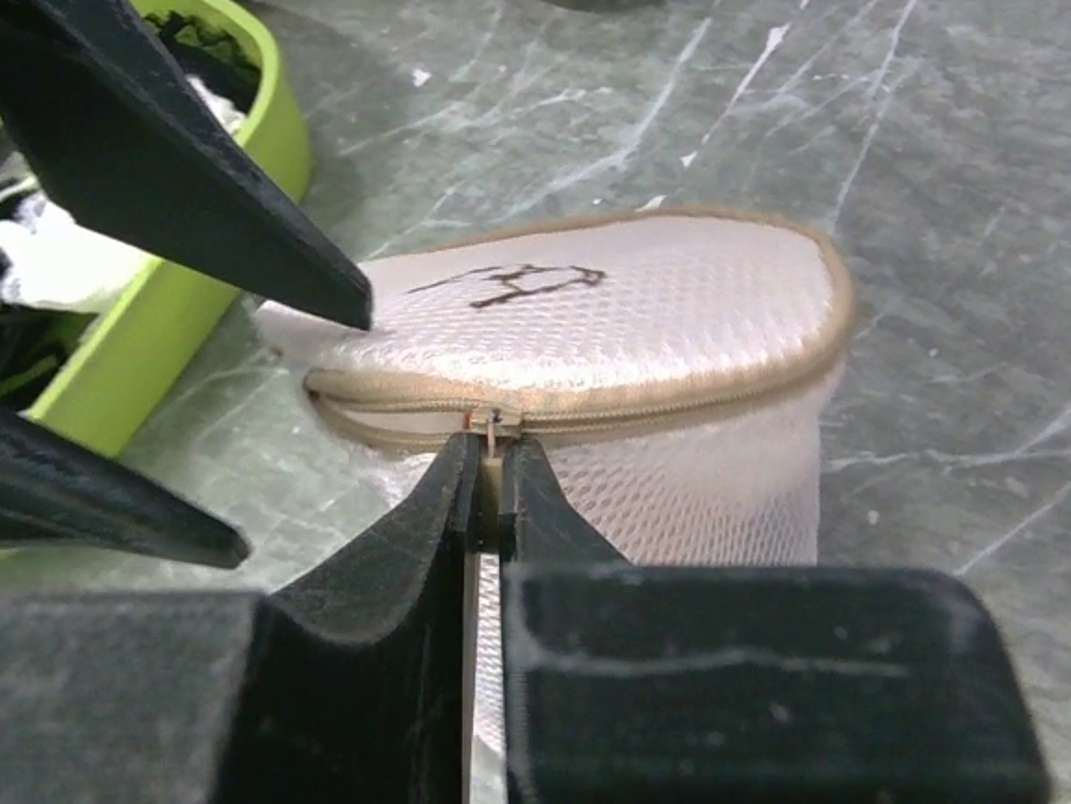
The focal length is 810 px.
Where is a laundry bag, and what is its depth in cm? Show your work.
Position in the image: (645, 329)
Edge pixels: (301, 386), (834, 386)
Size in pixels = 834 - 301 = 533 px
Physical size ≈ 11.3 cm
Distance from the camera = focal length * physical size / size in pixels = 810 * 11.3 / 533 = 17.2 cm
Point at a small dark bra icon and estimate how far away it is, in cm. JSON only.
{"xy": [546, 279], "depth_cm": 18.9}
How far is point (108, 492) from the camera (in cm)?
12.2
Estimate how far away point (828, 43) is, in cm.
41.0
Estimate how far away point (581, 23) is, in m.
0.47
